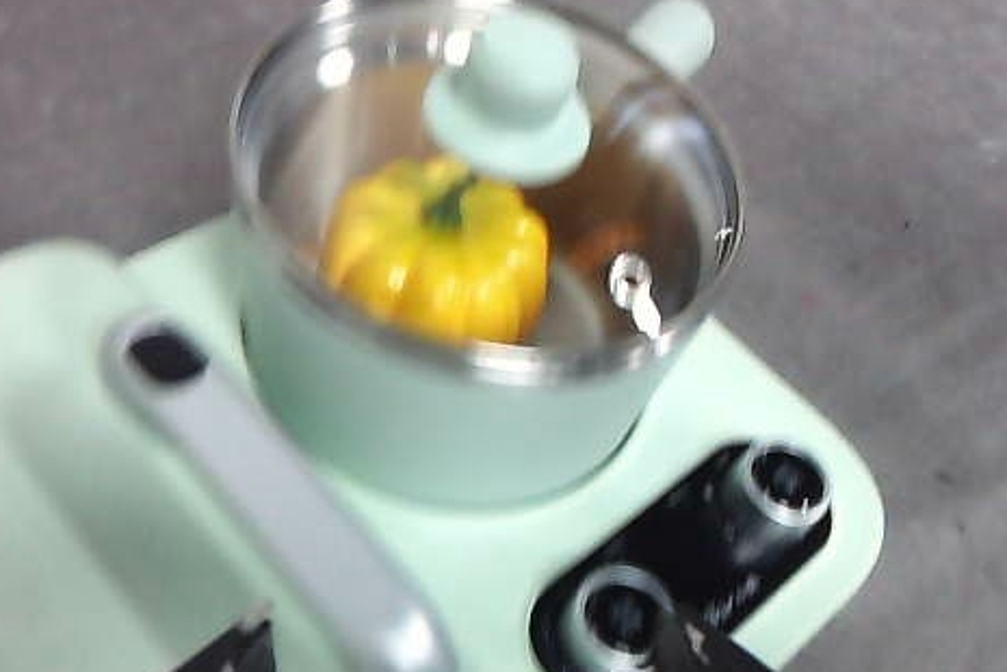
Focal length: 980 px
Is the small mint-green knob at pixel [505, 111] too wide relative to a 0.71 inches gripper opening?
Yep.
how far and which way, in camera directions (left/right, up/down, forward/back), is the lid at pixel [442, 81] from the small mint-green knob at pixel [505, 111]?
Left 0.7 inches, then up 0.5 inches, then forward 0.6 inches.
